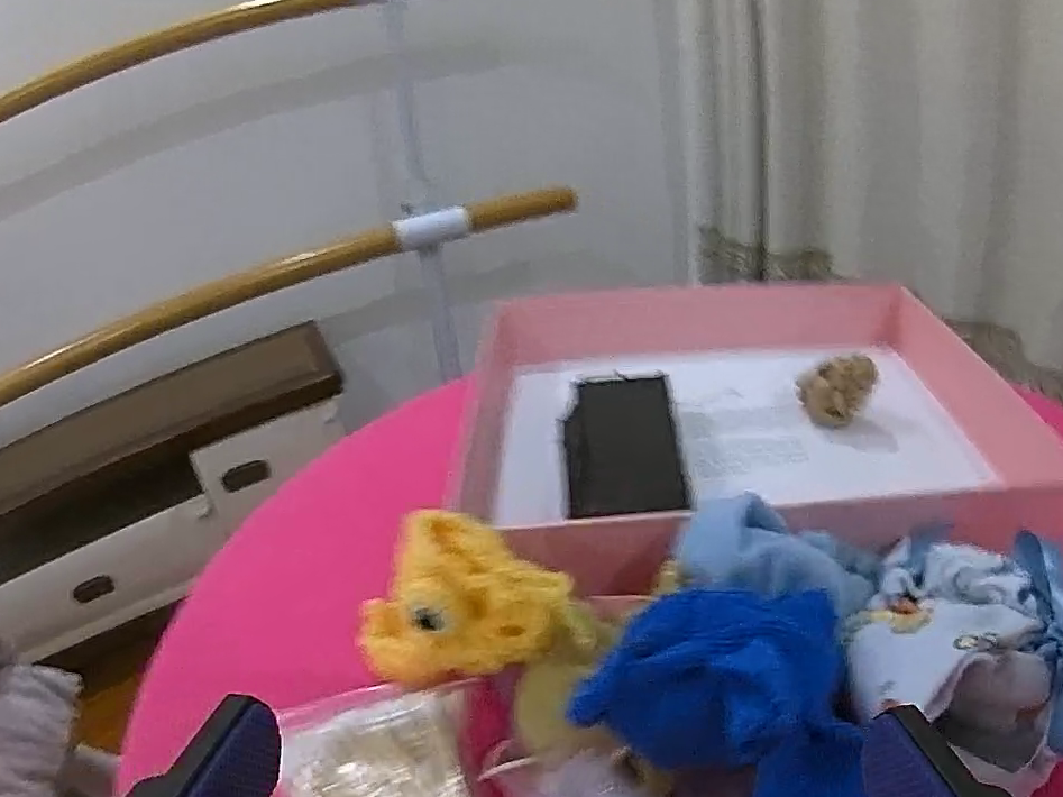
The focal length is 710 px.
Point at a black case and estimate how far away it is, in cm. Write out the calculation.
Pixel: (628, 447)
Edge pixels: (561, 452), (678, 440)
Size in pixels = sqrt((678 - 561)**2 + (452 - 440)**2) = 118 px
Real size ~ 6.3 cm
Distance = focal length * real size / size in pixels = 710 * 6.3 / 118 = 37.9 cm
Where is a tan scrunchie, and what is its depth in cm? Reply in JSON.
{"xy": [837, 386], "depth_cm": 40.6}
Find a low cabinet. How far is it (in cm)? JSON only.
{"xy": [138, 487], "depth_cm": 120.7}
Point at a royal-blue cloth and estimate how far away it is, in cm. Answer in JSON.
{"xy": [734, 687], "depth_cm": 18.5}
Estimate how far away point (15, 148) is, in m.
0.958
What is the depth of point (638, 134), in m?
1.665
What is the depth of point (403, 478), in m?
0.425
